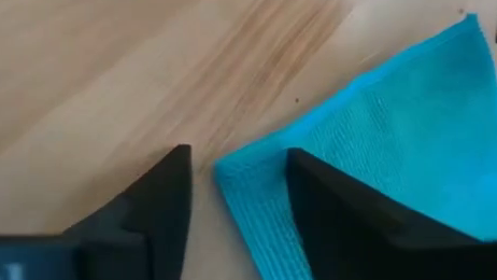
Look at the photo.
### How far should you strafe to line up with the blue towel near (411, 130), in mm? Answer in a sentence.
Laterally, the blue towel near (411, 130) lies away from the gripper tips by 72 millimetres to the right.

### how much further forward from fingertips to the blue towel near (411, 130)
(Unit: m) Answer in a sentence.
Counting only the direction the gripper points, the blue towel near (411, 130) is ahead of the jaw tips by 0.029 metres.

